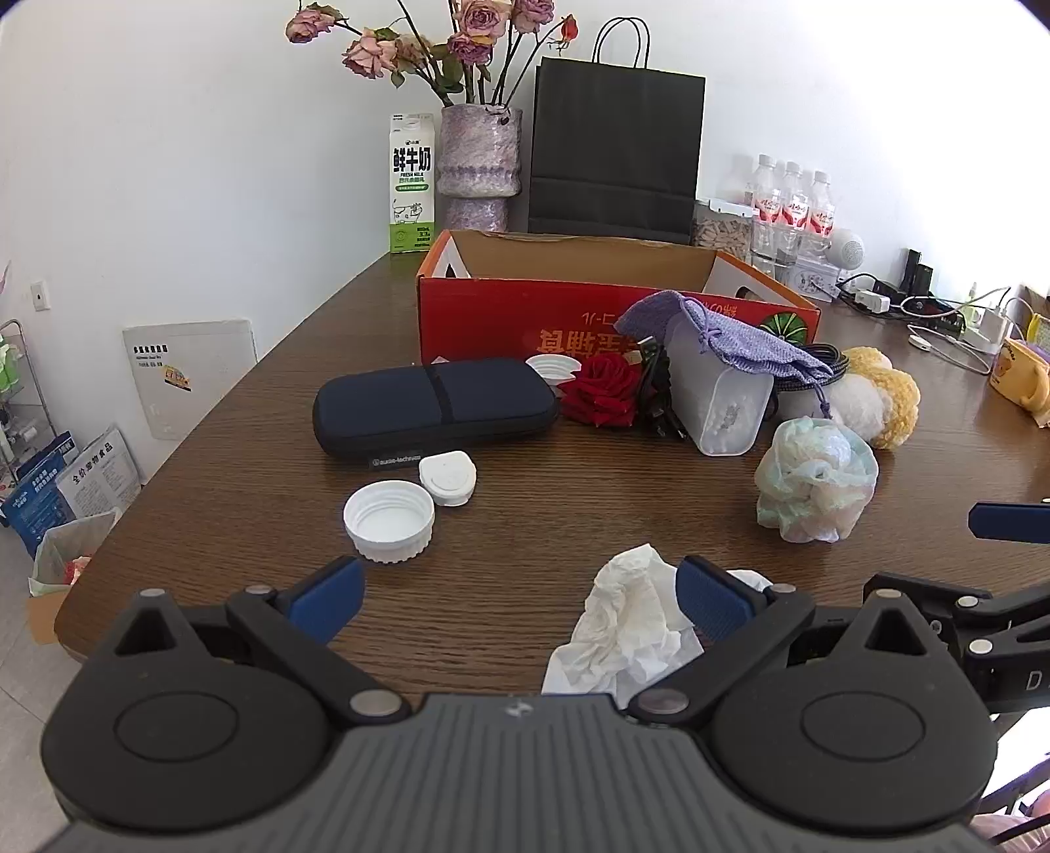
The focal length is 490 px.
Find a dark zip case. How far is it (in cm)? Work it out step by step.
Position in the image: (437, 407)
Opposite edges: (312, 422), (555, 396)
Apparent size = √((555 − 312)² + (422 − 396)²) = 244 px
Physical size ≈ 14.3 cm
Distance from the camera = focal length × physical size / apparent size = 490 × 14.3 / 244 = 28.7 cm
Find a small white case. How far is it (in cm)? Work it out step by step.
Position in the image: (448, 478)
Opposite edges: (422, 485), (475, 474)
Apparent size = √((475 − 422)² + (485 − 474)²) = 54 px
Physical size ≈ 2.7 cm
Distance from the camera = focal length × physical size / apparent size = 490 × 2.7 / 54 = 24.5 cm
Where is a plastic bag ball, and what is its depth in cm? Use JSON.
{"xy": [818, 479], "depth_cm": 19.2}
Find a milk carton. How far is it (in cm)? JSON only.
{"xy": [412, 184], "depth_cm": 68.5}
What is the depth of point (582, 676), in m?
0.155
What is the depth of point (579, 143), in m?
0.639
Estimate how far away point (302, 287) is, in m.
0.877
